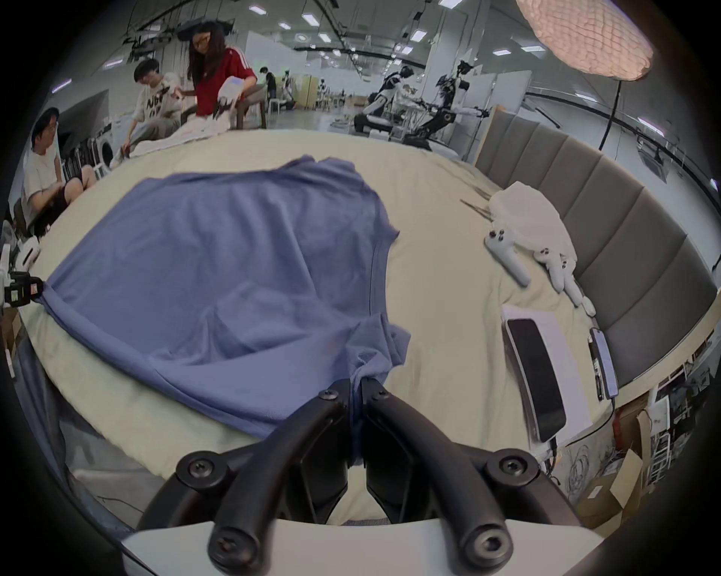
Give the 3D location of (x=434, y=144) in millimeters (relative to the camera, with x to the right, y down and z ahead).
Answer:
(843, -1655, 1986)

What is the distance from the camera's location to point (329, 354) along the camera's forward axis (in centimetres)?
17.0

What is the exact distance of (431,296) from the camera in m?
0.248

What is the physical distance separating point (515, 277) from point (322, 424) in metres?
0.389

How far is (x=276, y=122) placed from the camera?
3386mm

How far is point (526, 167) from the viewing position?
0.532 meters

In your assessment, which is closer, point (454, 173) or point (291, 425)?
point (291, 425)

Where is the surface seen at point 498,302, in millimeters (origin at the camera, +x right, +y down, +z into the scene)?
(198, 20, 265)

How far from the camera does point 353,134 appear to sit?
9.999 feet

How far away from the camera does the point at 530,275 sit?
12.10 inches

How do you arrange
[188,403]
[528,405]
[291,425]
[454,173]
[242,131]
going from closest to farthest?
[291,425] < [188,403] < [528,405] < [454,173] < [242,131]

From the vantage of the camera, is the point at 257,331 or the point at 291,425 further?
the point at 257,331

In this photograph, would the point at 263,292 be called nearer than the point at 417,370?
No

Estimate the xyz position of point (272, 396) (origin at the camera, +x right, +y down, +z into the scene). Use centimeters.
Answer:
(-6.5, 7.9, 13.5)

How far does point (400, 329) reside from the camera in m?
0.208

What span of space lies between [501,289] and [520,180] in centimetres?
61.0

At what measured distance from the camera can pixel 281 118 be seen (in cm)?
365.0

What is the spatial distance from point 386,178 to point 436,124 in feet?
7.590

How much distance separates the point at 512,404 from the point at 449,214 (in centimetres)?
37.0

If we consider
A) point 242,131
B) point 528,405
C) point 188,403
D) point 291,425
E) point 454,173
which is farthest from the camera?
point 242,131

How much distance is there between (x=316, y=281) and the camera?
9.05 inches

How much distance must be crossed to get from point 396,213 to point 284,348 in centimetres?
29.5

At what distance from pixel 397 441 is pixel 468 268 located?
29.6 centimetres
